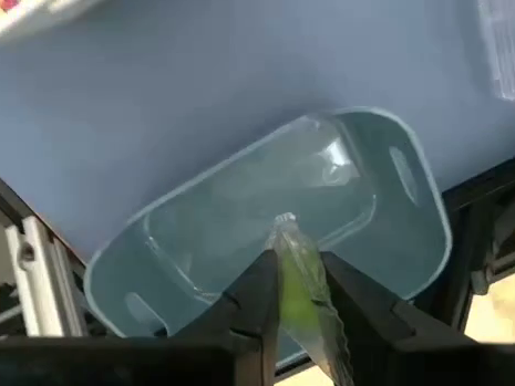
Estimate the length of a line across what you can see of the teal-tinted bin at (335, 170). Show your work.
Actual size ~ 14.3 cm
Opposite edges: (107, 245), (438, 194)
Size in pixels = sqrt((438 - 107)**2 + (245 - 194)**2) = 335 px
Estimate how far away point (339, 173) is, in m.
0.203
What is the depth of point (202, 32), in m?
0.167
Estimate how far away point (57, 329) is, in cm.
18.0
